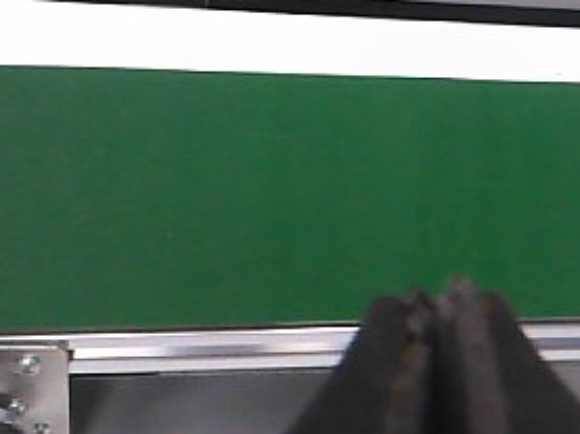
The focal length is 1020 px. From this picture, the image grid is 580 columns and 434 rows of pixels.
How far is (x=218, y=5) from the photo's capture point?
64.2 cm

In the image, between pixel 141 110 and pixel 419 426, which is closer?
pixel 419 426

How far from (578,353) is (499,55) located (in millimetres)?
281

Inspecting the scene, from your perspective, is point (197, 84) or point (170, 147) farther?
point (197, 84)

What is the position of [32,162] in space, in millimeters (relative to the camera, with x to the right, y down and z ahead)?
(-100, -22, 420)

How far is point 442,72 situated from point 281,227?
0.786ft

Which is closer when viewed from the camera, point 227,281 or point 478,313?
point 478,313

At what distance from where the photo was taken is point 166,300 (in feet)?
1.218

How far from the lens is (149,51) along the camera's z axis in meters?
0.598

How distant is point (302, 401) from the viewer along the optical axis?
1.414 ft

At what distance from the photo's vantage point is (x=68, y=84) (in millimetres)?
457

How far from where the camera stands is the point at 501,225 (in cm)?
40.6

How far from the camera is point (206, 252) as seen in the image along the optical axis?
38.9cm

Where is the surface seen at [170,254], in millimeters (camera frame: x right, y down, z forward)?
(-43, 13, 387)

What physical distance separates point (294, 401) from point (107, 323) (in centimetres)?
10.0

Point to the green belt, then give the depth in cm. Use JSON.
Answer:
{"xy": [430, 193], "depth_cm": 41.9}

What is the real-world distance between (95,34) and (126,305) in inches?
10.96

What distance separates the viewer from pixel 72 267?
381 mm
